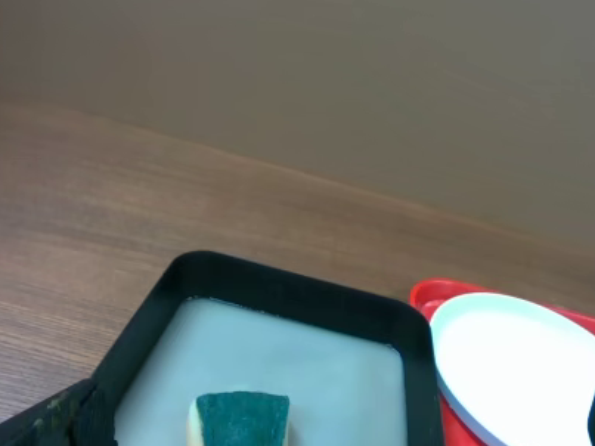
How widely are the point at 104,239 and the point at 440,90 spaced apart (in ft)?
1.28

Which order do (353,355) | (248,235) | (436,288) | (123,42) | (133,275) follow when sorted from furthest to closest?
1. (123,42)
2. (248,235)
3. (436,288)
4. (133,275)
5. (353,355)

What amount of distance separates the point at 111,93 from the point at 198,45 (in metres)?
0.13

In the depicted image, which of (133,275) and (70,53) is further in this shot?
(70,53)

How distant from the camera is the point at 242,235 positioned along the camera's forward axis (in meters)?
0.46

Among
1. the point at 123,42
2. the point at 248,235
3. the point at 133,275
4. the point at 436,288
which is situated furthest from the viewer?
the point at 123,42

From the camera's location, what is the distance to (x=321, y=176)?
62.2 centimetres

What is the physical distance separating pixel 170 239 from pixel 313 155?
246mm

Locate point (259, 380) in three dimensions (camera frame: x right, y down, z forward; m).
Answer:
(-0.024, 0.101, 0.310)

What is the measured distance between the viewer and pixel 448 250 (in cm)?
52.2

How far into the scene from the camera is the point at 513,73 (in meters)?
0.53

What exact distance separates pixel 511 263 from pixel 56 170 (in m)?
0.49

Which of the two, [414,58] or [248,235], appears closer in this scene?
[248,235]

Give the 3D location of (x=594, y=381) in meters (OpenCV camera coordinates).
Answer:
(0.245, 0.131, 0.366)

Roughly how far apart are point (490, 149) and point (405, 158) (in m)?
0.11

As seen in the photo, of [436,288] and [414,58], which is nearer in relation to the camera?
[436,288]

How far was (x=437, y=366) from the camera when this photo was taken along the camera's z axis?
33.6cm

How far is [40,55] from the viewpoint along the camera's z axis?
2.019 ft

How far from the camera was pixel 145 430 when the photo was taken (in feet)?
0.87

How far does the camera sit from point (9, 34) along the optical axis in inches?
24.01

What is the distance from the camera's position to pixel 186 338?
330 millimetres

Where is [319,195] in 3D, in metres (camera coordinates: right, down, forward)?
(0.028, -0.032, 0.574)

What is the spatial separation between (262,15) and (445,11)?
20.3 cm
